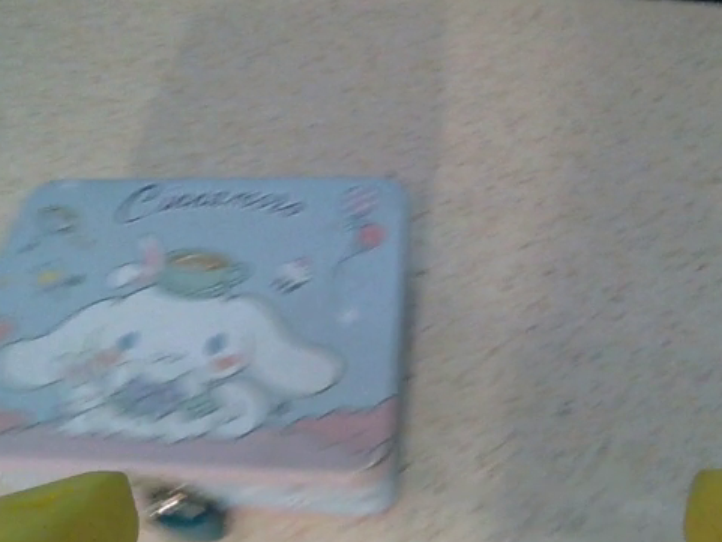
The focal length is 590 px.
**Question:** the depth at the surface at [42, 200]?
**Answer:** 27.2 cm.

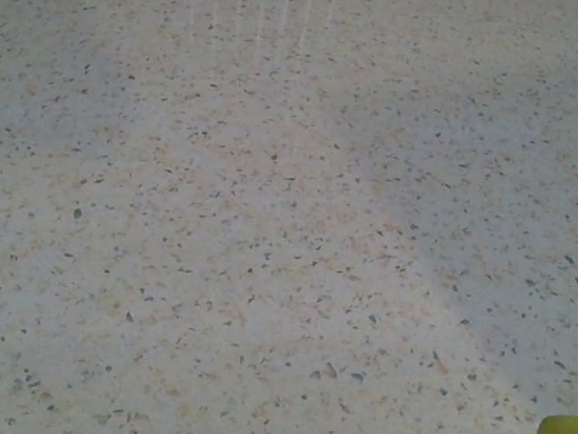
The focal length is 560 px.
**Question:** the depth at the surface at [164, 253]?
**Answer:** 22.0 cm.

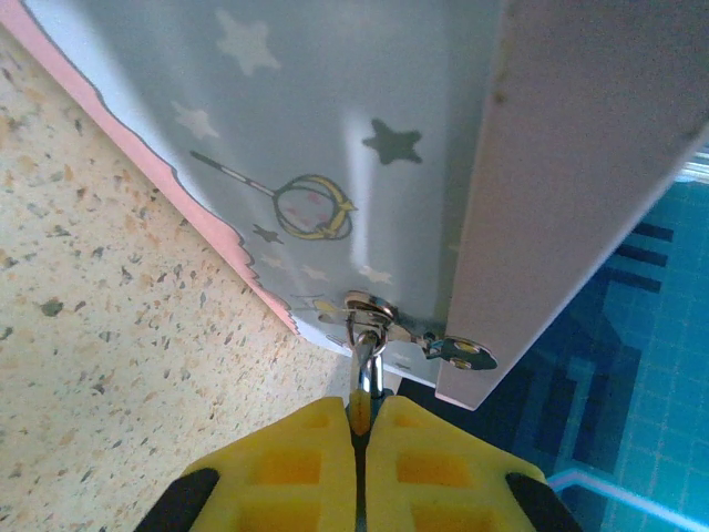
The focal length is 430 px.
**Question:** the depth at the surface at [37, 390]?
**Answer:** 7.8 cm.

